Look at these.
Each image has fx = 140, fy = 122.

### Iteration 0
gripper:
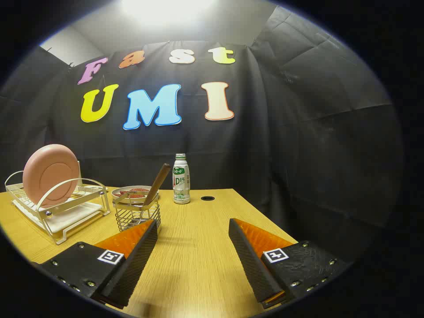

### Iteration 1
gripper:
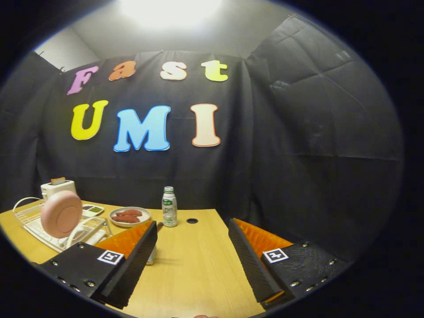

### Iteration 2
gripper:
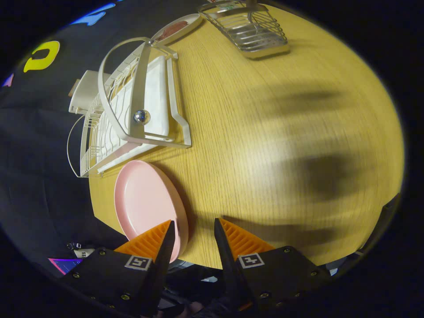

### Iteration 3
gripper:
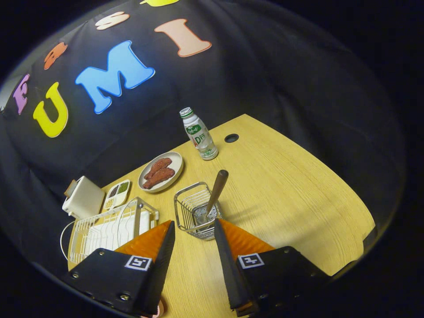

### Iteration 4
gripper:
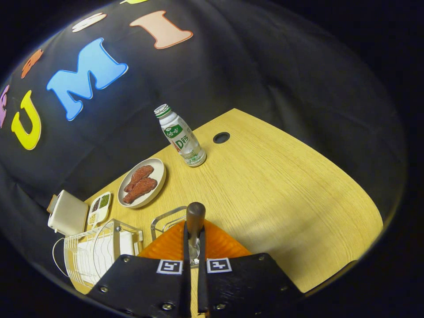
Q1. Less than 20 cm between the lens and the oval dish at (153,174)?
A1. No

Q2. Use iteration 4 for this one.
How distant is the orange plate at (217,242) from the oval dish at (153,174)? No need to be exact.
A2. 40 cm

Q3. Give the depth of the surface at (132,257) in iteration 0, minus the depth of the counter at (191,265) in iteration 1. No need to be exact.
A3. -20 cm

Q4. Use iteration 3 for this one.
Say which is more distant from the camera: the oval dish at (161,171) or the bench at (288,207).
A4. The oval dish

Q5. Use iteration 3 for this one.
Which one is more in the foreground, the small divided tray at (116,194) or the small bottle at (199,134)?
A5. The small bottle

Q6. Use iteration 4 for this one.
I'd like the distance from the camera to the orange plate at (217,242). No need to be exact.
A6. 9 cm

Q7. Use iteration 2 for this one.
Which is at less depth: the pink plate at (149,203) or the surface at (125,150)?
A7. The surface at (125,150)

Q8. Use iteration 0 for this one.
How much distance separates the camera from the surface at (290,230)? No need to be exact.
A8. 54 cm

